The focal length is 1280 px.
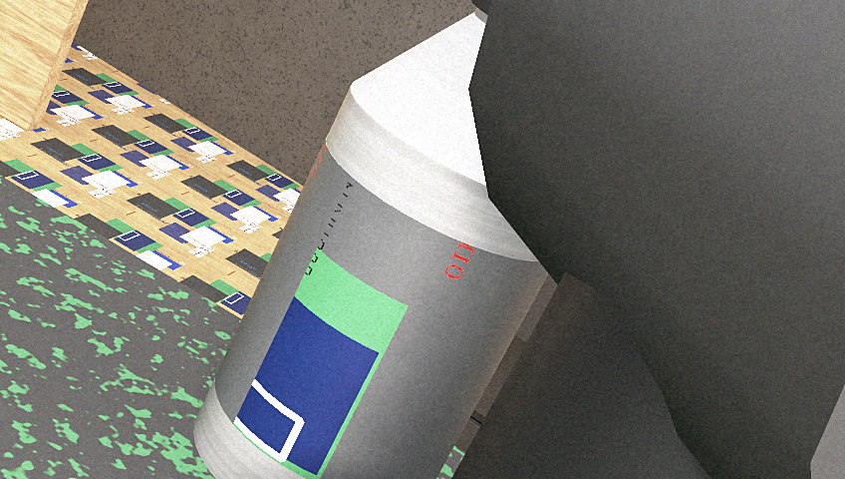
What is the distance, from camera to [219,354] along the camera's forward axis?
378mm

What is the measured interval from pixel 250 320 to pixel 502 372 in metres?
1.453

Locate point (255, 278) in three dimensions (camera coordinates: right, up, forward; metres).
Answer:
(-0.296, -0.070, 2.263)

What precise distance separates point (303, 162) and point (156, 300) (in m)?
2.440

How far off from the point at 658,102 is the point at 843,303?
1.83 inches

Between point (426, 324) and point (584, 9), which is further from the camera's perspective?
point (426, 324)

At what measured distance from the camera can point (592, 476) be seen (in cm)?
18.6

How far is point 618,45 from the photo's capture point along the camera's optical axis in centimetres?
18.3

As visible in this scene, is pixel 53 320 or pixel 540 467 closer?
pixel 540 467

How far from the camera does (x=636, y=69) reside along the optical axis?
0.582 feet

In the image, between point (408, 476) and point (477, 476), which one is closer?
point (477, 476)

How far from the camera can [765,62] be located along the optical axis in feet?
0.517

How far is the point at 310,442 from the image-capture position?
30.6 centimetres

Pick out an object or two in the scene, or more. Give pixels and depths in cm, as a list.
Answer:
- bottle [377,289]: 29.3 cm

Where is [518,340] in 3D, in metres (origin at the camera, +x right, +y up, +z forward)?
(0.131, -0.138, 1.739)

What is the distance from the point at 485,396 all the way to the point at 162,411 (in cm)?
145.2

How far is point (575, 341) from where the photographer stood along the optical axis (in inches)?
7.62

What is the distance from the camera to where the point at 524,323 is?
65.44 inches
